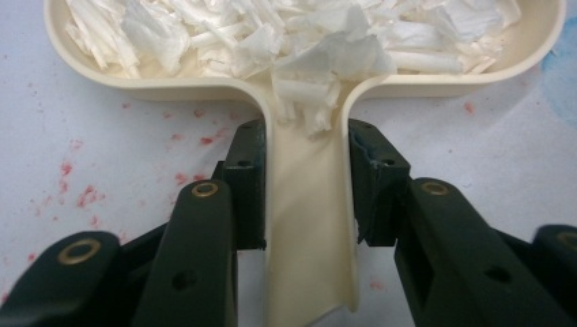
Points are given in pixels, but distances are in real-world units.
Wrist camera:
What distance is there between the spot at pixel column 21, row 297 and the spot at pixel column 373, row 40?
Answer:
Approx. 10.1 cm.
More than 7.4 cm between the camera and the spot at pixel column 568, row 164?
Answer:
Yep.
Would you say the spot at pixel column 302, row 17 sits under 20 cm away from the camera?
Answer:
Yep.
